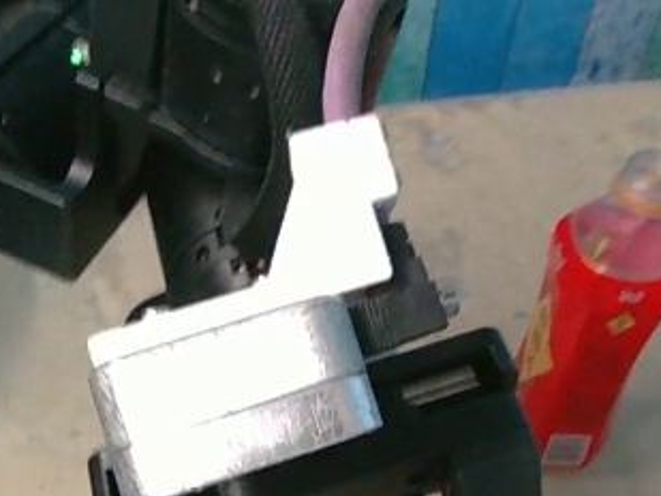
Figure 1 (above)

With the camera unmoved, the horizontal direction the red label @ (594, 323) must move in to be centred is left.
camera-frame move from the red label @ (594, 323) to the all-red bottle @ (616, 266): 6 millimeters right, 27 millimeters up and 21 millimeters back
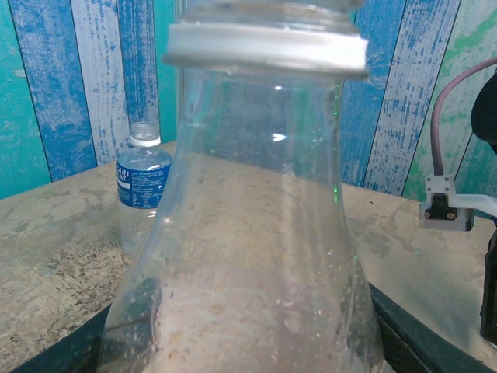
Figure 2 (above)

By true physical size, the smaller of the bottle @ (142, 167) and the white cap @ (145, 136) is the white cap.
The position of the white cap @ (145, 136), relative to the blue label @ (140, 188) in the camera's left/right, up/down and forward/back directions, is 5 millimeters right, 55 millimeters up and 0 millimeters back.
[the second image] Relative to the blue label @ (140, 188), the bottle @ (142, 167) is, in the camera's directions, 3 millimeters right, 22 millimeters up and 3 millimeters back.
